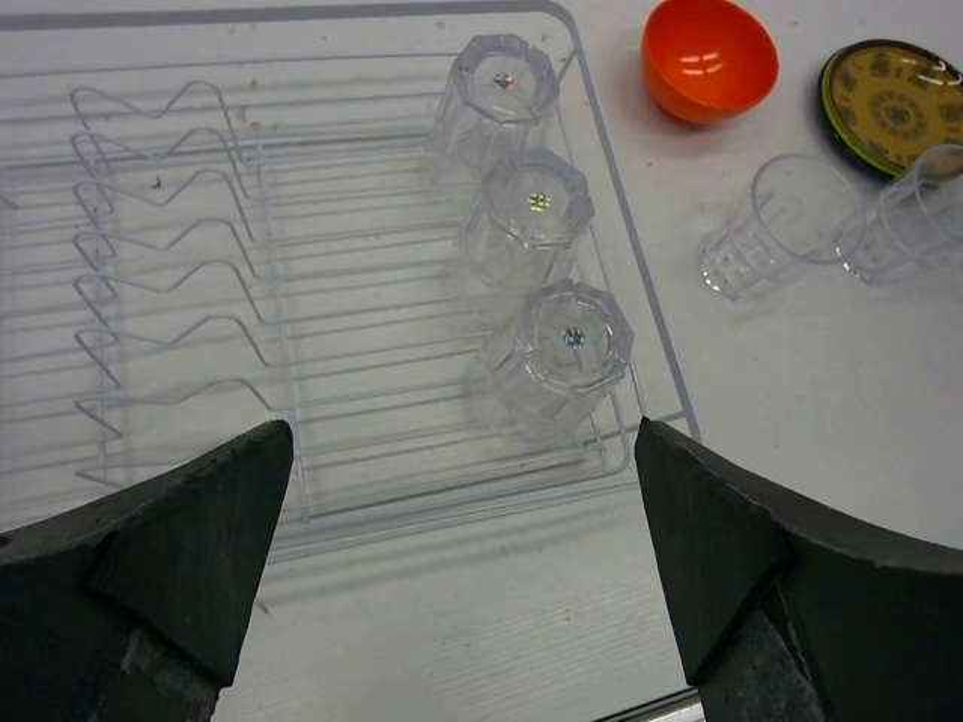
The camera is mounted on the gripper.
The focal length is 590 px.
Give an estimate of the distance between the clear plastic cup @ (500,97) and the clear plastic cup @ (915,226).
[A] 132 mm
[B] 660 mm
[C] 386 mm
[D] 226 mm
C
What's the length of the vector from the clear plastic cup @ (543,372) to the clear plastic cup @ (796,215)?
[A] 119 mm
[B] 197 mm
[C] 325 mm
C
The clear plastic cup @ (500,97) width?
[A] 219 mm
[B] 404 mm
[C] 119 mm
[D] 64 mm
D
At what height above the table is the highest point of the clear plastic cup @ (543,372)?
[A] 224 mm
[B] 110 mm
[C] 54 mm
B
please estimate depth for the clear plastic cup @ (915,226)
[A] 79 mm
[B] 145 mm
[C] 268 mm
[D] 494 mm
D
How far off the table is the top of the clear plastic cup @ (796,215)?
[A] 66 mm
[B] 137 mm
A
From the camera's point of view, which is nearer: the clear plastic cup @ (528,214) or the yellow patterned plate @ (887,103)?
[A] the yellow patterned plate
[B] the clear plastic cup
B
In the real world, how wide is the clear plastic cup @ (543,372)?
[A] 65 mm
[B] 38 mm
A
